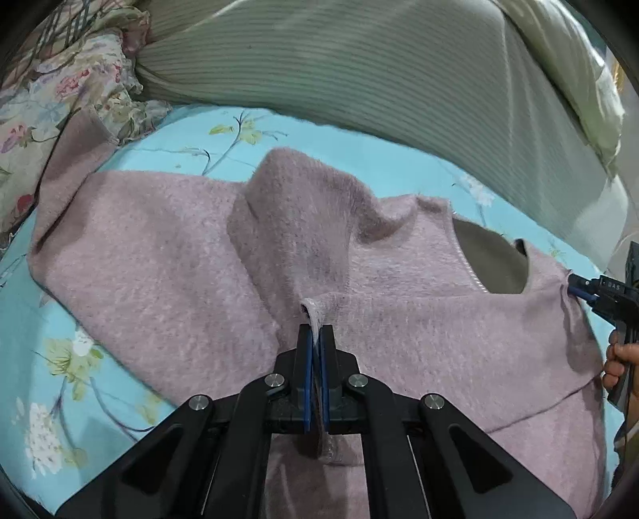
Prompt: What distance is the point at (199, 110) from the camera at, in centimeters?
Response: Around 28.2 cm.

Prompt: Report the depth value at the point at (417, 292). Measure in centimeters.
Response: 17.1 cm, roughly.

Prompt: Camera-to-point at (240, 331) range, in centimeters?
Response: 12.9 cm from the camera.

Prompt: Depth of the point at (330, 355) from the viewer, in centimeters?
Response: The depth is 9.3 cm.

Prompt: From this vantage point, how far off is the point at (328, 142), in centimeters?
Response: It's 26.7 cm away.

